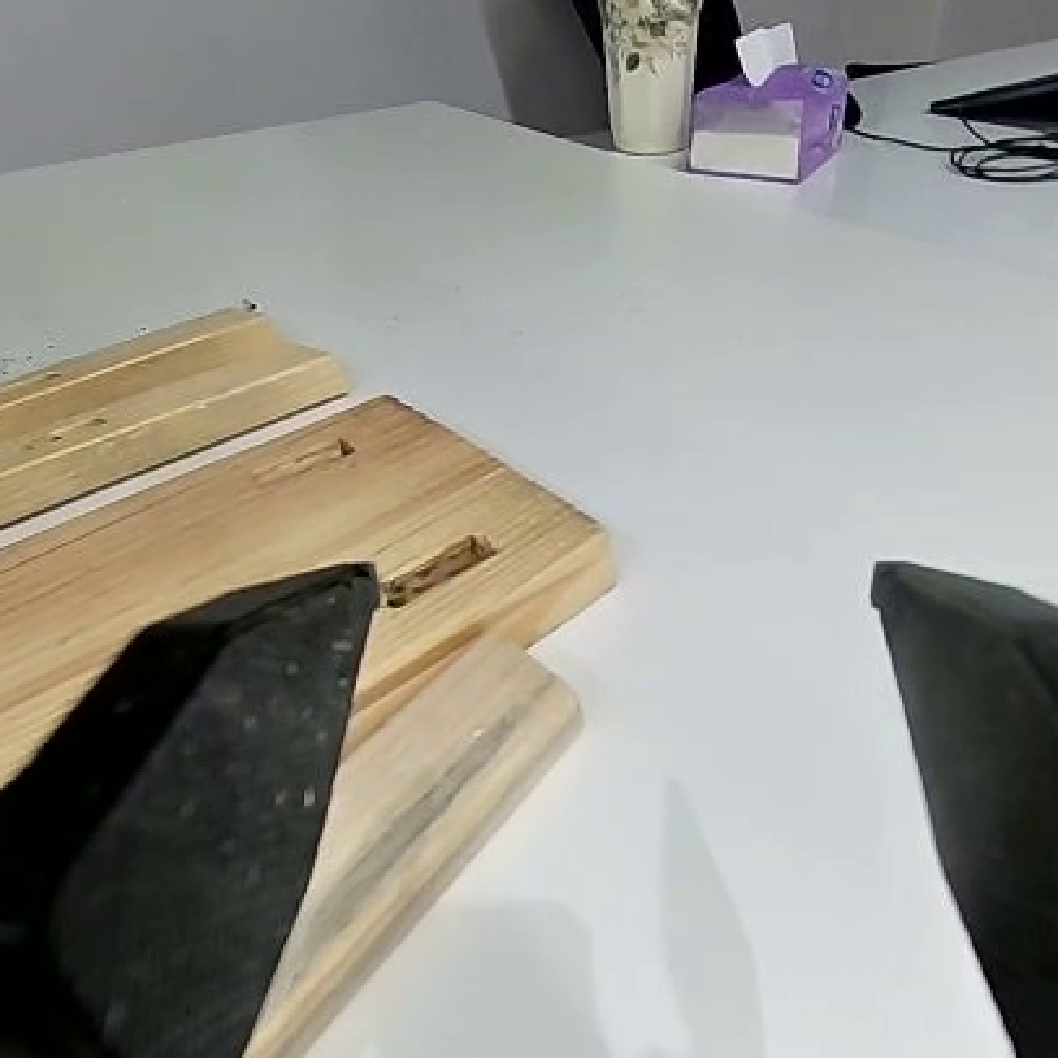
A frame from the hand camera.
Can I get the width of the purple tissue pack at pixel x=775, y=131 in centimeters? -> 7.9cm.
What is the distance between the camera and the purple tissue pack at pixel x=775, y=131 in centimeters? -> 61.5cm.
